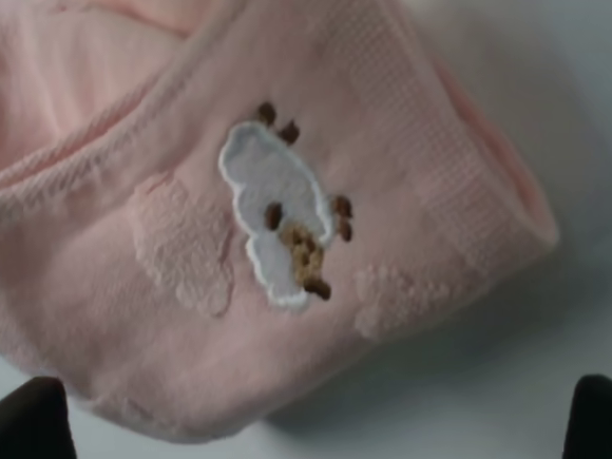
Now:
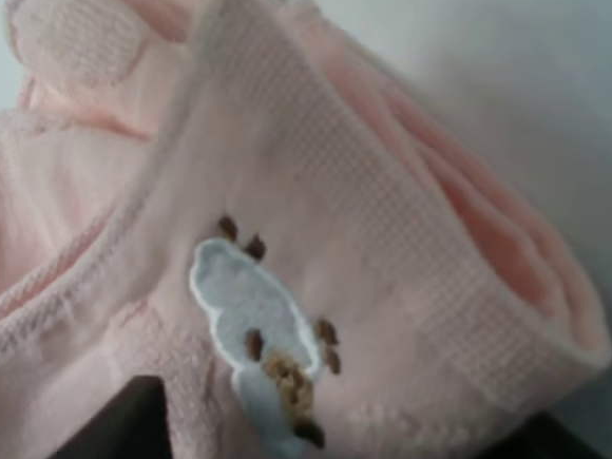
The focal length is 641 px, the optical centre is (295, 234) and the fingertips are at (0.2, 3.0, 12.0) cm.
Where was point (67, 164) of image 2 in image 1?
[85, 43]
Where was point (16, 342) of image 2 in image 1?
[44, 198]
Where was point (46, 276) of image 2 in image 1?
[74, 143]
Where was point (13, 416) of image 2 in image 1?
[36, 264]
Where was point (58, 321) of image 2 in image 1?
[85, 183]
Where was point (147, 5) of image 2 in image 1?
out of view
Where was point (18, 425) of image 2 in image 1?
[41, 273]
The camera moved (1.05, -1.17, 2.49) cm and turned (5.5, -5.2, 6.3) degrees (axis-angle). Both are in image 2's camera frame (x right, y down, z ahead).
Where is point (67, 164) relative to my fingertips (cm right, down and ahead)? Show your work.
In image 1: (85, 43)
Lens distortion: small
Without the rotation = (85, 43) rotated by (-5.5, 5.2, -6.3) degrees = (136, 132)
Parallax in x = 136 − 67 = 69 px
Pixels from centre = 136 − 295 = -159 px
Depth = (focal length × move right − pixels from centre × move ahead) ÷ parallax = (641 × 1.05 − (-159) × 2.49) ÷ 69 = (673.05 − (-395.91)) ÷ 69 = 1068.96 ÷ 69 = 15.5 cm
Right of the camera = (x − centre x) × depth ÷ focal length = (67 − 295) × 15.5 ÷ 641 = -5.5 cm
Down from the camera = (y − centre y) × depth ÷ focal length = (164 − 234) × 15.5 ÷ 641 = -1.7 cm
Offset = (right, down, depth) − fingertips = (-5.5, -1.7, 15.5) − (0.2, 3.0, 12.0) = (-5.7, -4.7, 3.5) cm
Would closing now pinch that exact spot? no
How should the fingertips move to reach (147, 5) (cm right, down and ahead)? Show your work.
In image 1: out of view, so can't triangulate
Depth by eye ≈ 14.4 cm
Right of the camera = (x − centre x) × depth ÷ focal length = (147 − 295) × 14.4 ÷ 641 = -3.3 cm
Down from the camera = (y − centre y) × depth ÷ focal length = (5 − 234) × 14.4 ÷ 641 = -5.1 cm
Offset = (right, down, depth) − fingertips = (-3.3, -5.1, 14.4) − (0.2, 3.0, 12.0) = (-3.5, -8.1, 2.4) cm
Would closing now pinch that exact spot? no
